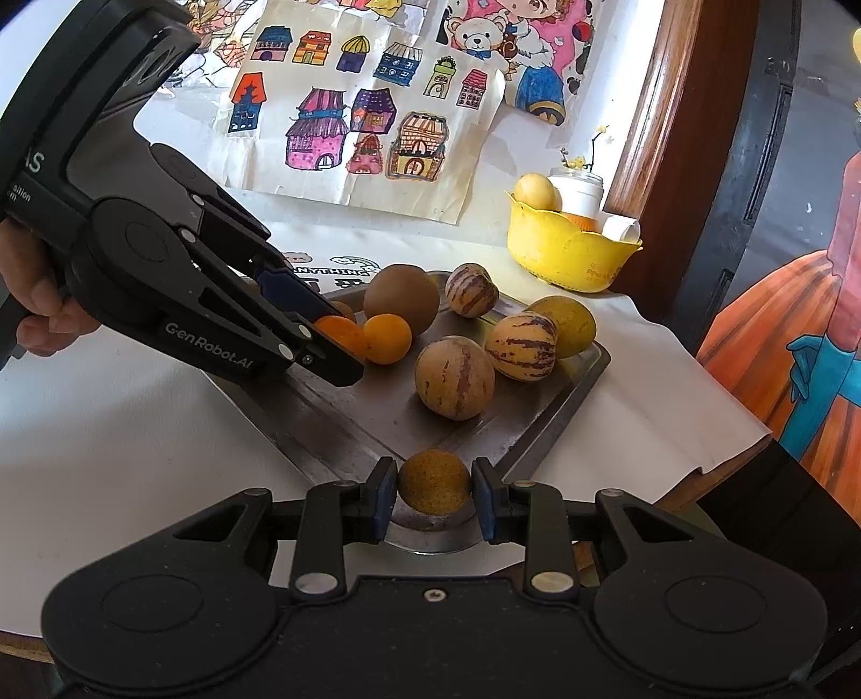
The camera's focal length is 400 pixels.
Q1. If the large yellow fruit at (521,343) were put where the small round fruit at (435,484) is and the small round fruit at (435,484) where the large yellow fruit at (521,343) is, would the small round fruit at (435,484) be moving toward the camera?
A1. No

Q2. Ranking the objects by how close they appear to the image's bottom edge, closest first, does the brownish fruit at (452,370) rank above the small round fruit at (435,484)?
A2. No

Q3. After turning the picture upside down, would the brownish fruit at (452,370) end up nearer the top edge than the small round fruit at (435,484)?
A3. No

